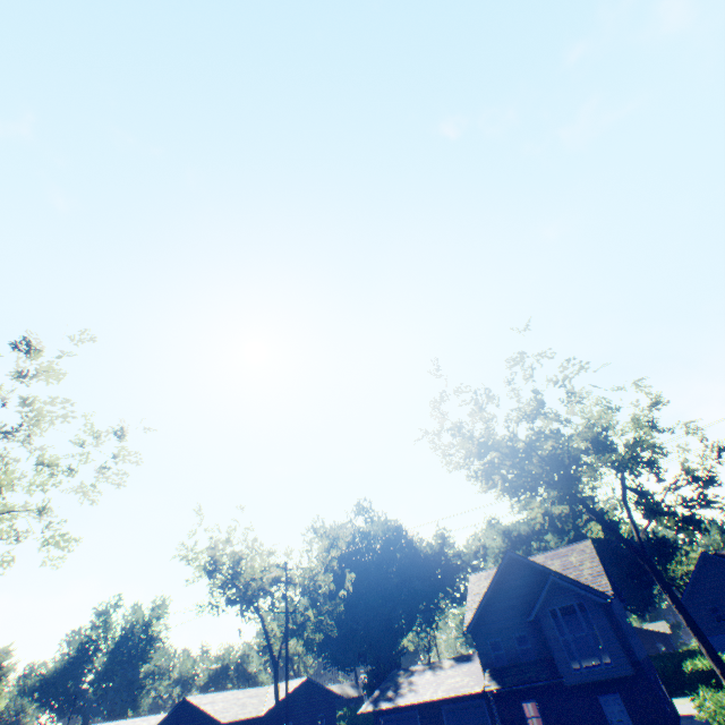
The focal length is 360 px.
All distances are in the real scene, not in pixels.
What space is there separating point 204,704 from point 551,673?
98.9ft

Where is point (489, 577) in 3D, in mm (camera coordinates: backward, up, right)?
(-32844, -19450, 11547)

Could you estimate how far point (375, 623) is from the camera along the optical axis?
5184cm

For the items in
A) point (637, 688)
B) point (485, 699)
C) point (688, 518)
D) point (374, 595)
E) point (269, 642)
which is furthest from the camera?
point (374, 595)

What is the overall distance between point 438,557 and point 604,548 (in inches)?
954

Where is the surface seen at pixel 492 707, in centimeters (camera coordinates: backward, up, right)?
(-2533, -2410, 906)

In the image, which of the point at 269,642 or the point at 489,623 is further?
the point at 269,642

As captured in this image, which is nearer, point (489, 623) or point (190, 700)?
point (489, 623)

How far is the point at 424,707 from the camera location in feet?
90.4

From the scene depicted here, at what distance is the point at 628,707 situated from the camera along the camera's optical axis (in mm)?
21828

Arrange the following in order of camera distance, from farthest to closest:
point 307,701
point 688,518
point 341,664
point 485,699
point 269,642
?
point 341,664, point 307,701, point 269,642, point 485,699, point 688,518

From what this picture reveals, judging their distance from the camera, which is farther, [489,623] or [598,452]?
[489,623]

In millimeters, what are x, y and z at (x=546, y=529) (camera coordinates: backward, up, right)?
(-61719, -28448, 31342)

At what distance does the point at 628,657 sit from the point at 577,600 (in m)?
3.67

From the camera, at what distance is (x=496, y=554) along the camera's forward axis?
64062mm

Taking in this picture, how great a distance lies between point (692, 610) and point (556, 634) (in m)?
33.5

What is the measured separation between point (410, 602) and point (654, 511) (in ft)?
161

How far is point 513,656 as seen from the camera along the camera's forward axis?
26.0m

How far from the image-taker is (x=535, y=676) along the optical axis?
79.0 ft

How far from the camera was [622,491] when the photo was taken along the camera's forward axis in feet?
70.2

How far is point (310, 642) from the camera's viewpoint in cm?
3088

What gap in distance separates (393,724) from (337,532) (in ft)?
99.2

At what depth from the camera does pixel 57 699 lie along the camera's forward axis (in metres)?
78.9
